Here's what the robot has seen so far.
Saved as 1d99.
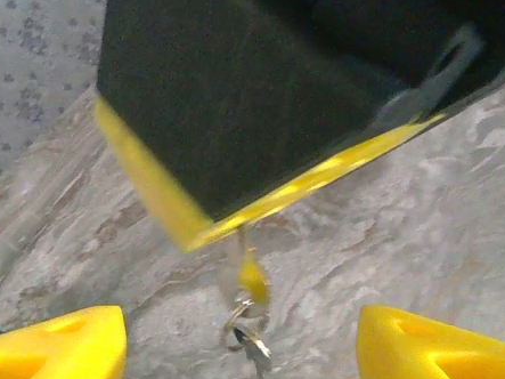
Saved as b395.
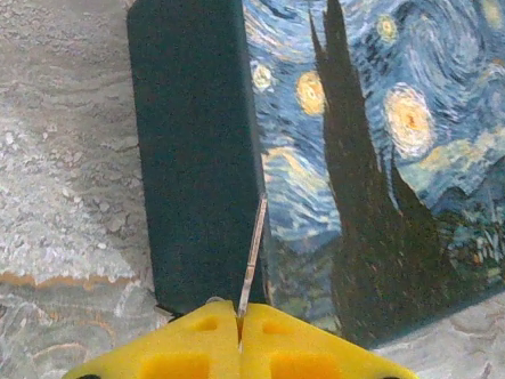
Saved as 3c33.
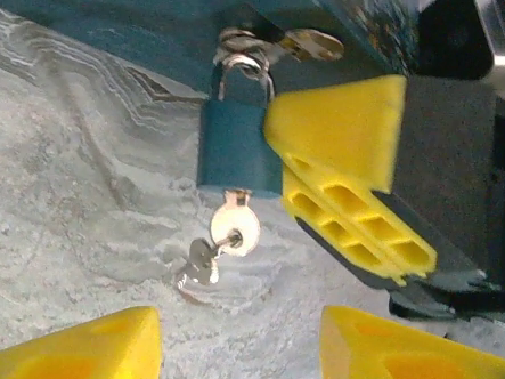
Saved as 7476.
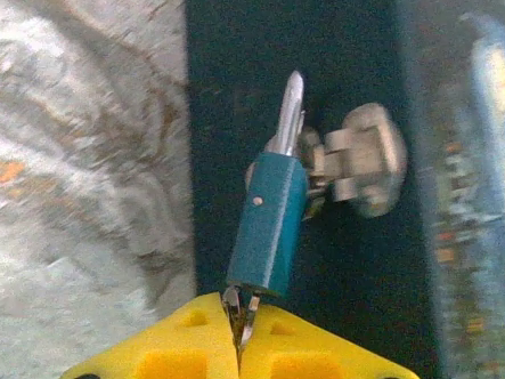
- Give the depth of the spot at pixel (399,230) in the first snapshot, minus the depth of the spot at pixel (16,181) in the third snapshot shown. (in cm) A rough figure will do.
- 27 centimetres
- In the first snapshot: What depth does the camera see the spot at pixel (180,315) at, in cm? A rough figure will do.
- ~38 centimetres
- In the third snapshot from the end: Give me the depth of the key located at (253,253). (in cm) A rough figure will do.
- ~10 centimetres
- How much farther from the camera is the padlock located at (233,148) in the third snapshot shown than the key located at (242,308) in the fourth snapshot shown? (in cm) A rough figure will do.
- 4 centimetres
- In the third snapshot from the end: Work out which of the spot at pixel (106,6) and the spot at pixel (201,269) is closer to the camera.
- The spot at pixel (201,269)
